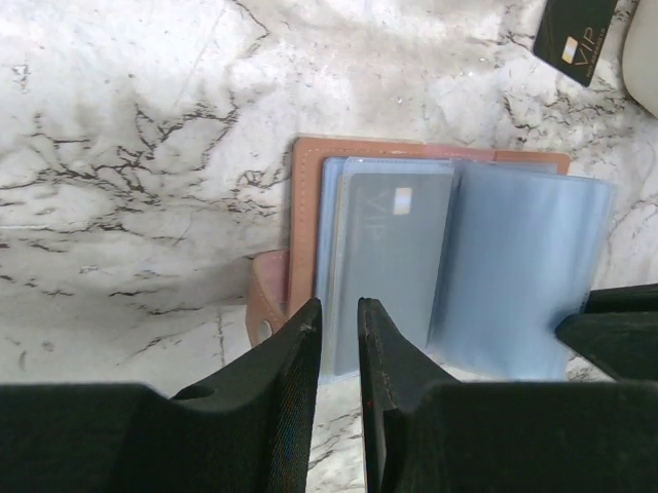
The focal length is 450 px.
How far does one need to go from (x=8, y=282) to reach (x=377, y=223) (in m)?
0.119

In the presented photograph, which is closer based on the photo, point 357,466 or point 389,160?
point 389,160

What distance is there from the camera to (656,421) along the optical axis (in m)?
0.030

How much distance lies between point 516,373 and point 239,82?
0.519ft

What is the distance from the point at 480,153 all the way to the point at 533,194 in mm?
41

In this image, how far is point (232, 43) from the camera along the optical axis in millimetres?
142

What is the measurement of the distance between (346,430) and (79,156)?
0.164m

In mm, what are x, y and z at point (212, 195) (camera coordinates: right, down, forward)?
(-39, -17, 152)

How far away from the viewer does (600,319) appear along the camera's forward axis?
0.168 m

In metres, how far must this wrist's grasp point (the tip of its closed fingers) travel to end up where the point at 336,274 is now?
0.025

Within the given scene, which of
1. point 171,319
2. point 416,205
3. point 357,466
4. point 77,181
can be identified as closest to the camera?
point 77,181

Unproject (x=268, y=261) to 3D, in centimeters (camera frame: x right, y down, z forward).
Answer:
(-2.2, 0.6, 16.7)

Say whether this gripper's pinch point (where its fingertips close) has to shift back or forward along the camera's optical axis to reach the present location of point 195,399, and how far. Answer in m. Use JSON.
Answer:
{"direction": "back", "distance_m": 0.079}

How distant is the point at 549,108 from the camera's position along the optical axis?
0.723ft

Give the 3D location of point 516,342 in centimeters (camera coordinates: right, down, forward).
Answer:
(8.0, 4.1, 18.3)

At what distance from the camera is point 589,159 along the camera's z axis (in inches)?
9.85

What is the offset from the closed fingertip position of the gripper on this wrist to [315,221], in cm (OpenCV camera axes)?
(-0.9, -3.0, 1.8)

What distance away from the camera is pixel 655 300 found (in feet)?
0.561

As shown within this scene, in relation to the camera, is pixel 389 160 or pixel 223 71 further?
pixel 389 160

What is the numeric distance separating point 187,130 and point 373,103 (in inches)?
2.77

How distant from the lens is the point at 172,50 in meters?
0.135

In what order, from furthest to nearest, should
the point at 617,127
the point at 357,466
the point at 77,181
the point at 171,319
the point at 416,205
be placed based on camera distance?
1. the point at 617,127
2. the point at 357,466
3. the point at 416,205
4. the point at 171,319
5. the point at 77,181

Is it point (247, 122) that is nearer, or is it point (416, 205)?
point (247, 122)

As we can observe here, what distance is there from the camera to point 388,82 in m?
0.172

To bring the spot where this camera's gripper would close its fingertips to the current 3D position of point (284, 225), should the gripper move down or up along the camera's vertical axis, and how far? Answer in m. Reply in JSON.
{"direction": "up", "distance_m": 0.028}

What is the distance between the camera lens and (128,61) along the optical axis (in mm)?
130

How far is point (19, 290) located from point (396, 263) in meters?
0.128
